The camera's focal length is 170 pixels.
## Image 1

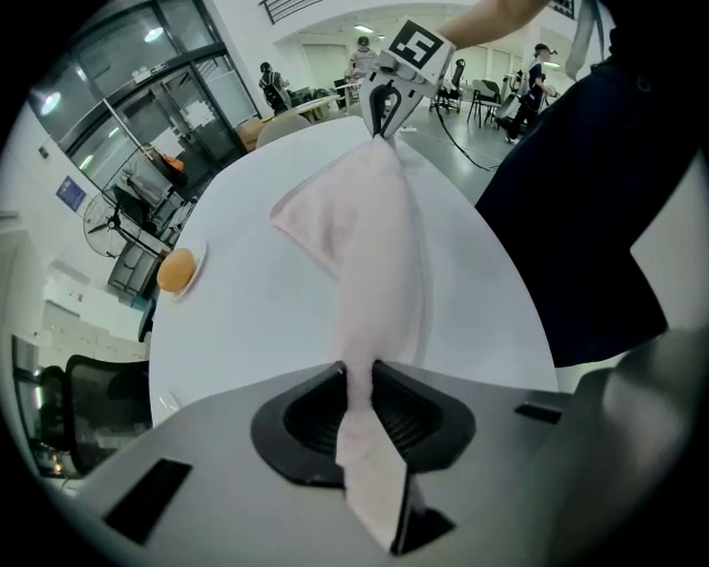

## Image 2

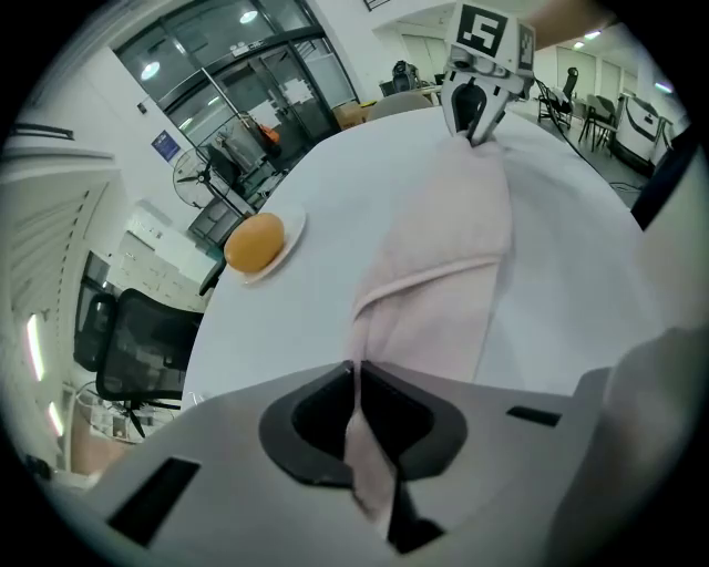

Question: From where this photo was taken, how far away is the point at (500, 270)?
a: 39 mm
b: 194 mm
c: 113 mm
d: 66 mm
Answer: c

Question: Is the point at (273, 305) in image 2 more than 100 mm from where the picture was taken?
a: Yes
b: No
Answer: a

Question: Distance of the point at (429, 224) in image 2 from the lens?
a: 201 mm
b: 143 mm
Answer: b

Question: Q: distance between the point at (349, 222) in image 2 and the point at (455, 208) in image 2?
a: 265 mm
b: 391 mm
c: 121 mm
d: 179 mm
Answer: c

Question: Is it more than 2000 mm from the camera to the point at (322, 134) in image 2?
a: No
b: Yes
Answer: b

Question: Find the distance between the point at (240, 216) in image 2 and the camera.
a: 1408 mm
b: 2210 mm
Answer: b

